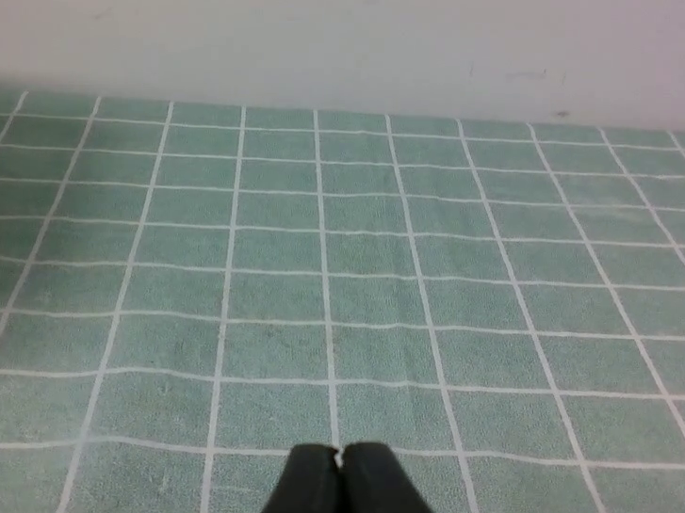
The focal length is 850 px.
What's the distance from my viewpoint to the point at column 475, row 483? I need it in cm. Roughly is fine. 31
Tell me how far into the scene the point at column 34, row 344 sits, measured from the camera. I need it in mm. 354
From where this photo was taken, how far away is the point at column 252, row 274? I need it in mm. 411
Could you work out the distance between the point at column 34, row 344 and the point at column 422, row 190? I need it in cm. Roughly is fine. 24
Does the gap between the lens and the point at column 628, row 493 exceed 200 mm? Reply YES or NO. YES
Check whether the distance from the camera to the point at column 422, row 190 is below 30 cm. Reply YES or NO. NO
